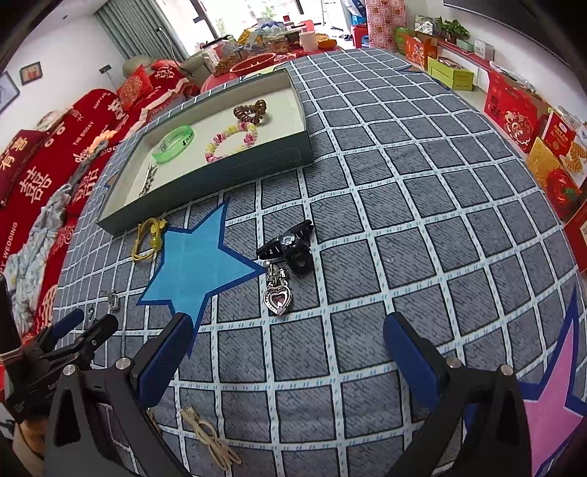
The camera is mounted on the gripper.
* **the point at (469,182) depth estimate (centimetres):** 13.6
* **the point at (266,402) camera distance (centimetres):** 11.5
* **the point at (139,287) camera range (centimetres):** 18.9
